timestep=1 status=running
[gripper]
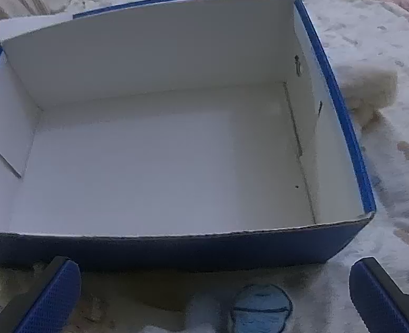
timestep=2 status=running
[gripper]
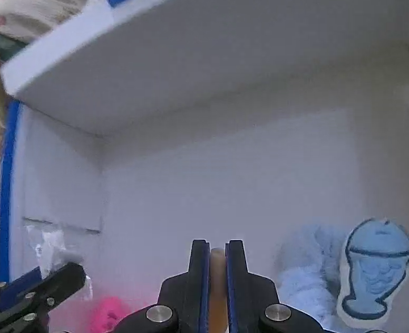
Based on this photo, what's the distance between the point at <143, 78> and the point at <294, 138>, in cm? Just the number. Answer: 13.1
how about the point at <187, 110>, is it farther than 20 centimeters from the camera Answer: Yes
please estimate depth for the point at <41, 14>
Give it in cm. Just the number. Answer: 51.9
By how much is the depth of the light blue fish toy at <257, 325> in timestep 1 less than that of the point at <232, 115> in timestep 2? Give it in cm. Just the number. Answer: 10.0
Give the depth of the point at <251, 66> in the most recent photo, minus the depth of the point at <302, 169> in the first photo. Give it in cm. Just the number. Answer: -6.5
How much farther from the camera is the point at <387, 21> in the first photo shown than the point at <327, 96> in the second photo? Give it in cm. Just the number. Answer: 43.2
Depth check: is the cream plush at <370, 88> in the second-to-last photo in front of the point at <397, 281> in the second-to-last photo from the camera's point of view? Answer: No
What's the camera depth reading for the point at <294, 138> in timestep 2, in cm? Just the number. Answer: 24.7
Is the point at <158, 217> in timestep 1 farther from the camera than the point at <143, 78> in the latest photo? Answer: Yes
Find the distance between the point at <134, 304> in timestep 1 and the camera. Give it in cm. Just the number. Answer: 25.0
